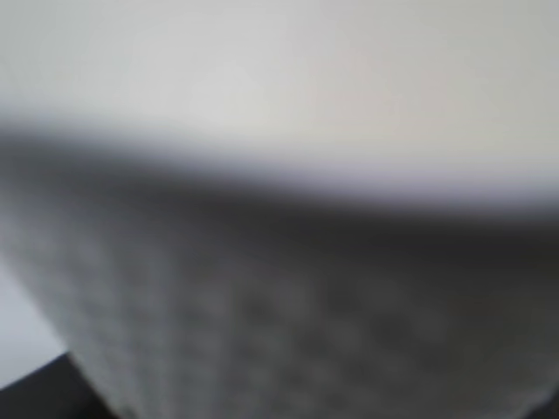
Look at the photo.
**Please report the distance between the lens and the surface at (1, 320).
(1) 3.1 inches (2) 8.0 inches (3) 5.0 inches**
(2)

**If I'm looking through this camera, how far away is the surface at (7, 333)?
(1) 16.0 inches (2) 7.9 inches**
(2)

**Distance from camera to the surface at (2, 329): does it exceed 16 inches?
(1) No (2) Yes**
(1)

